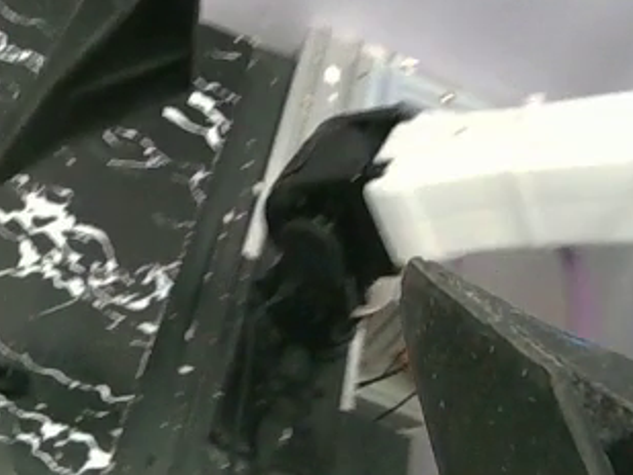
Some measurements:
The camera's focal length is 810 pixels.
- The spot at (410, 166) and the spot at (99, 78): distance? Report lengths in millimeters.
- 168 mm or so.
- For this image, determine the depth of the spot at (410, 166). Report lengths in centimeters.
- About 37.7 cm.
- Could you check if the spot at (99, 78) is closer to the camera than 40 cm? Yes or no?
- Yes
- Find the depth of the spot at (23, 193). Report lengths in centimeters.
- Maybe 48.7 cm.
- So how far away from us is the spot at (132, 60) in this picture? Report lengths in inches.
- 10.2 in.
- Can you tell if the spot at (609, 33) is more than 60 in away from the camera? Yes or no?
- No
